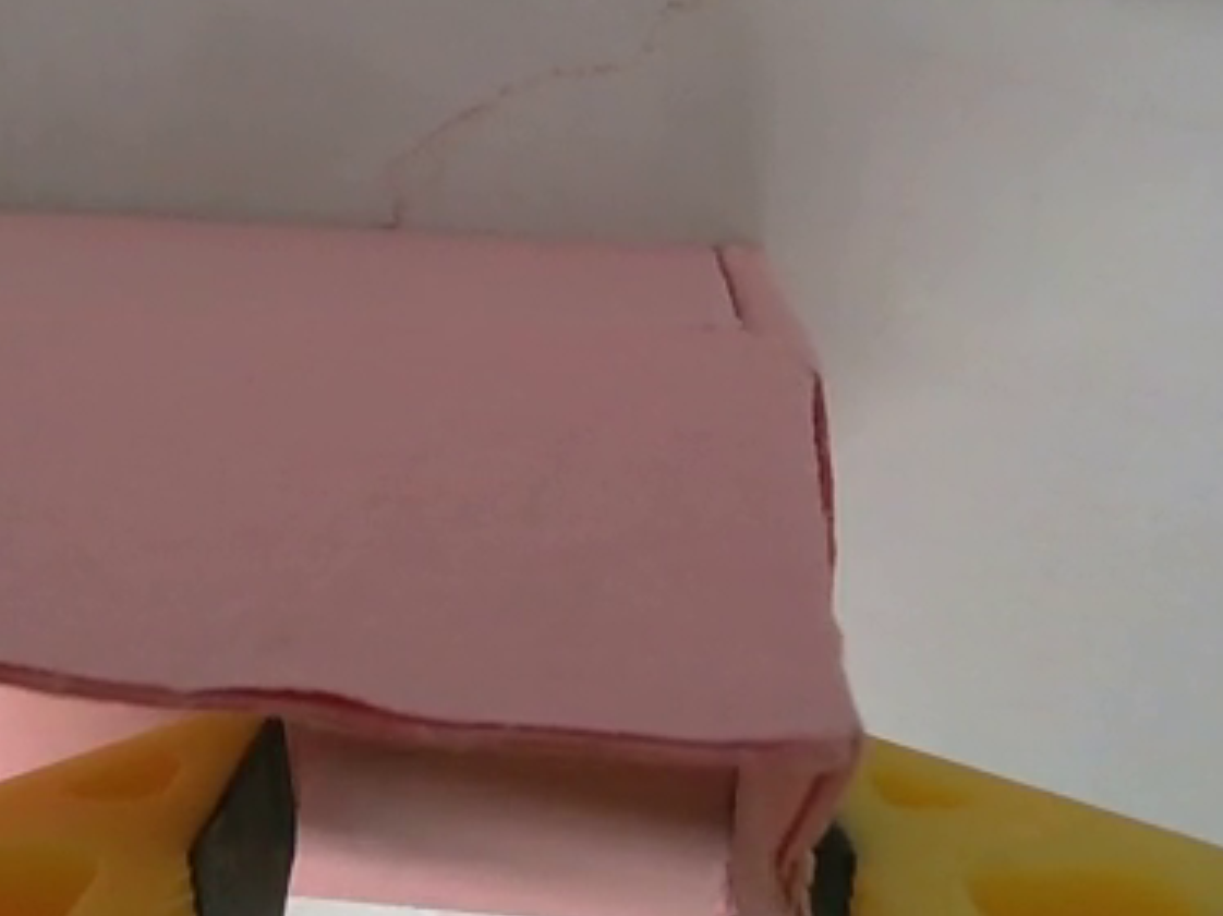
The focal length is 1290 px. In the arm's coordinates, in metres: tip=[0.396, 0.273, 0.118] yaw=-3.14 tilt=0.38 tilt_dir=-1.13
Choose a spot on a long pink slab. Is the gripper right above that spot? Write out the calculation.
Long pink slab: pixel (456, 492)
Spot straight below the gripper: (522, 780)
Offset right in the image ≈ -0.006 m
Offset up in the image ≈ 0.021 m
Image right, in the arm's axes = (cos(yaw), sin(yaw)) = (cos(-3.14), sin(-3.14)) = (-1.000, -0.002)
Image up, in the arm's axes = (-sin(yaw), cos(yaw)) = (0.002, -1.000)
Move = offset right * image right + offset up * image up = -0.006 * (-1.000, -0.002) + 0.021 * (0.002, -1.000) = (0.006, -0.021) m
Target = tip + move = (0.396, 0.273) + (0.006, -0.021) = (0.402, 0.252) m
Distance to move = sqrt(0.006^2 + (-0.021)^2) = 0.022 m
Lined up (within 0.02 m)? 0.022 >= 0.02, so no
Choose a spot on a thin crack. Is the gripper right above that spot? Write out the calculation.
Thin crack: pixel (413, 171)
Spot straight below the gripper: (522, 780)
Offset right in the image ≈ -0.033 m
Offset up in the image ≈ 0.043 m
Image right, in the arm's axes = (cos(yaw), sin(yaw)) = (cos(-3.14), sin(-3.14)) = (-1.000, -0.002)
Image up, in the arm's axes = (-sin(yaw), cos(yaw)) = (0.002, -1.000)
Move = offset right * image right + offset up * image up = -0.033 * (-1.000, -0.002) + 0.043 * (0.002, -1.000) = (0.033, -0.043) m
Target = tip + move = (0.396, 0.273) + (0.033, -0.043) = (0.429, 0.230) m
Distance to move = sqrt(0.033^2 + (-0.043)^2) = 0.054 m
Lined up (within 0.02 m)? 0.054 >= 0.02, so no
